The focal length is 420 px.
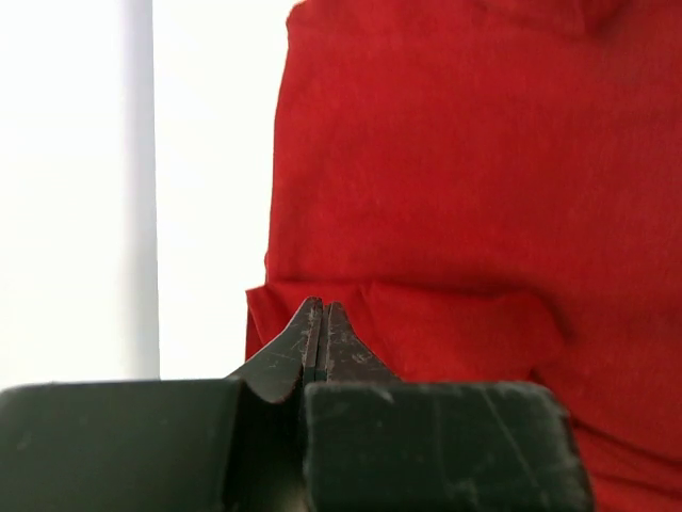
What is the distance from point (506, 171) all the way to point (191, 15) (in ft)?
0.96

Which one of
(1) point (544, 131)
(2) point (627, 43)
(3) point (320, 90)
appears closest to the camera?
(2) point (627, 43)

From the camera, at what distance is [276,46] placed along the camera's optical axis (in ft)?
0.90

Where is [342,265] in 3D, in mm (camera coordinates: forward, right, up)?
(247, -1, -2)

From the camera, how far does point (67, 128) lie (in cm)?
37.6

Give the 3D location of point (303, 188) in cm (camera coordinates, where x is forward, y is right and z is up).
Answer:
(25.3, -2.5, 4.5)

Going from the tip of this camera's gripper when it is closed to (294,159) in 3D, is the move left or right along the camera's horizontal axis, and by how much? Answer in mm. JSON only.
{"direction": "left", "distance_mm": 24}

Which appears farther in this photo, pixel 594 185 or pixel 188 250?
pixel 188 250

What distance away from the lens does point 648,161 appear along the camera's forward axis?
0.15 metres

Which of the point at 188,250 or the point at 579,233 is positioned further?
the point at 188,250

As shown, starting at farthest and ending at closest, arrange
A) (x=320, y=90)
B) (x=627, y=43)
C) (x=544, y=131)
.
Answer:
1. (x=320, y=90)
2. (x=544, y=131)
3. (x=627, y=43)

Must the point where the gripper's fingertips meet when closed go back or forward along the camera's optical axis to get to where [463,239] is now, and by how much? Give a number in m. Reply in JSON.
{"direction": "forward", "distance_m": 0.052}

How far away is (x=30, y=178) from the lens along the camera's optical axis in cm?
36.7

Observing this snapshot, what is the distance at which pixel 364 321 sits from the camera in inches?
9.39

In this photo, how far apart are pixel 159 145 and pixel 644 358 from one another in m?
0.40

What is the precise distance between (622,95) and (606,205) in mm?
41

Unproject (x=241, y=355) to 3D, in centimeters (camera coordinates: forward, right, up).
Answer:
(35.3, -8.7, -7.9)

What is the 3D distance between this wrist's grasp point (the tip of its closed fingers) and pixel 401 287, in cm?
8.2

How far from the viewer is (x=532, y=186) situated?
0.586ft

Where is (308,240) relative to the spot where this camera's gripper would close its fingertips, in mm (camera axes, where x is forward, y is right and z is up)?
(110, -16, 30)

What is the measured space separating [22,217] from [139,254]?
11.1cm

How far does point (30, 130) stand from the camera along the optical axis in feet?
1.17

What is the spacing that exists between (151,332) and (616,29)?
1.643 feet

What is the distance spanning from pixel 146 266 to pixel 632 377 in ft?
1.49

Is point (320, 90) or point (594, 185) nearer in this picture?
point (594, 185)

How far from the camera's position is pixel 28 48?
342 millimetres

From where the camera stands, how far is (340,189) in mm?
242
